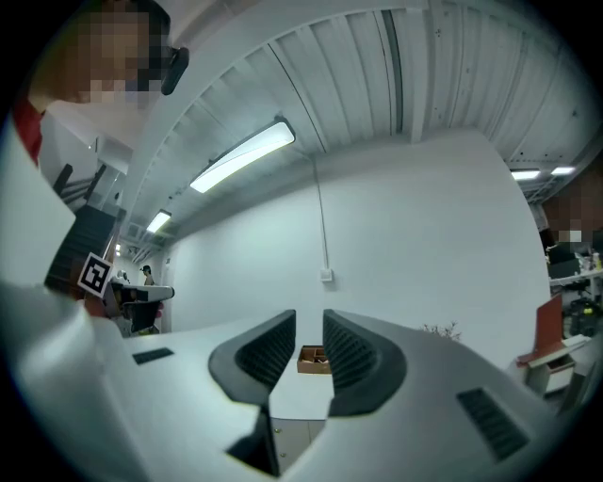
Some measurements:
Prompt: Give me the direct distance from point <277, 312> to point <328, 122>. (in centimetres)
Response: 173.9

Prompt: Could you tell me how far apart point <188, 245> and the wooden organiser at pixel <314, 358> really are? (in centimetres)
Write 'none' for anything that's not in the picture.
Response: 265.7

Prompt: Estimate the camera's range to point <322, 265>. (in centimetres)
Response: 107.1

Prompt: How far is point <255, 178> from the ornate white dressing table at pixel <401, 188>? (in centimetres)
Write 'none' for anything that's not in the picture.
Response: none

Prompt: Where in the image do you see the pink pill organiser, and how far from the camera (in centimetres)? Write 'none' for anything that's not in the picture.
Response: none

